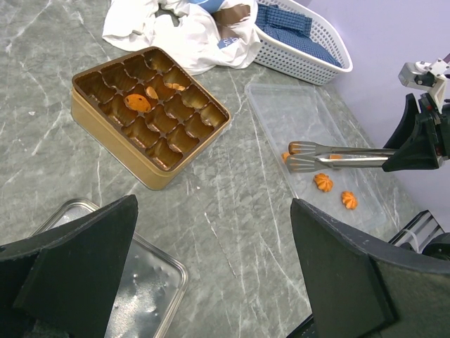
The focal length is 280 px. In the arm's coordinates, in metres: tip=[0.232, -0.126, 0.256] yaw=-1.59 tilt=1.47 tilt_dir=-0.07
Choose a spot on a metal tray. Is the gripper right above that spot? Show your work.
Metal tray: pixel (153, 282)
Where the gripper would land: (128, 282)
Error right in the image ≈ 0.031 m
Error up in the image ≈ 0.004 m
Image right, in the arm's axes = (cos(yaw), sin(yaw)) = (cos(-1.59), sin(-1.59)) = (-0.019, -1.000)
Image up, in the arm's axes = (-sin(yaw), cos(yaw)) = (1.000, -0.019)
Move = error right · image right + error up · image up = 0.031 · (-0.019, -1.000) + 0.004 · (1.000, -0.019) = (0.003, -0.031) m
New position = tip + move = (0.232, -0.126) + (0.003, -0.031) = (0.235, -0.157) m
Distance to move = √(0.003² + (-0.031)²) = 0.031 m
Lined up (within 0.02 m)? 0.031 ≥ 0.02, so no
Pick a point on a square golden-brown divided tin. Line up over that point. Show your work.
Square golden-brown divided tin: pixel (155, 130)
Where the gripper would land: (128, 282)
Error right in the image ≈ -0.007 m (measured in the arm's xy plane; from this camera angle, the point appears right of the landing spot)
Error up in the image ≈ 0.215 m
Image right, in the arm's axes = (cos(yaw), sin(yaw)) = (cos(-1.59), sin(-1.59)) = (-0.019, -1.000)
Image up, in the arm's axes = (-sin(yaw), cos(yaw)) = (1.000, -0.019)
Move = error right · image right + error up · image up = -0.007 · (-0.019, -1.000) + 0.215 · (1.000, -0.019) = (0.215, 0.003) m
New position = tip + move = (0.232, -0.126) + (0.215, 0.003) = (0.447, -0.123) m
Distance to move = √(0.215² + 0.003²) = 0.215 m
Already lined up (within 0.02 m)? 0.215 ≥ 0.02, so no
